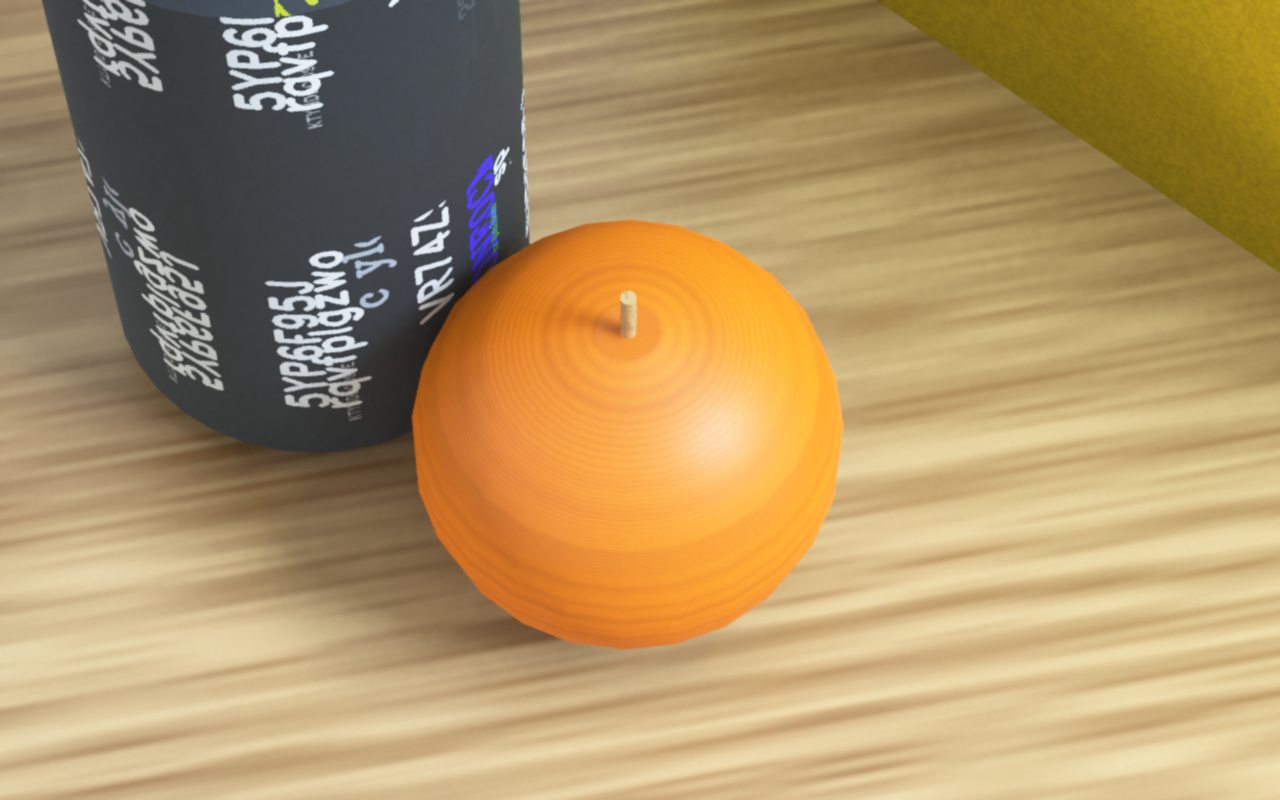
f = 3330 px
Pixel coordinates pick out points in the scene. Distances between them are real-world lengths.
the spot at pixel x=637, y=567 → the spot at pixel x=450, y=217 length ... 6.4 centimetres.
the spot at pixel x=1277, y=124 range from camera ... 57.4 centimetres.
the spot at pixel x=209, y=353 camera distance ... 55.6 centimetres.
